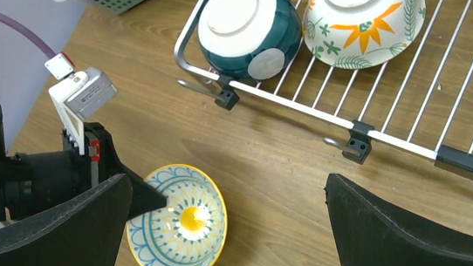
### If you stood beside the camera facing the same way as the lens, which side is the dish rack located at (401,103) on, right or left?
right

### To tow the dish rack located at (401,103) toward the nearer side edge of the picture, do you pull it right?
yes

